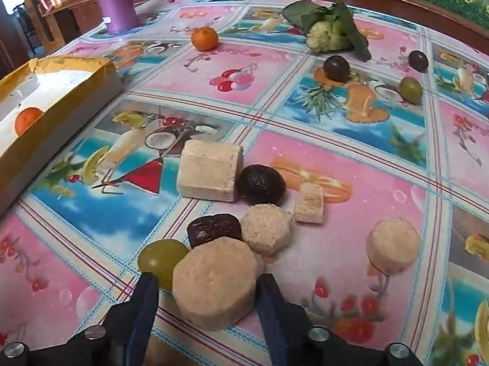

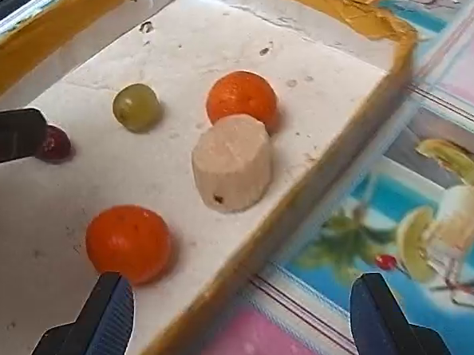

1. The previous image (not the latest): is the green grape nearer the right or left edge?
left
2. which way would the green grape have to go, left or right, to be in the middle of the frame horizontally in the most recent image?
right
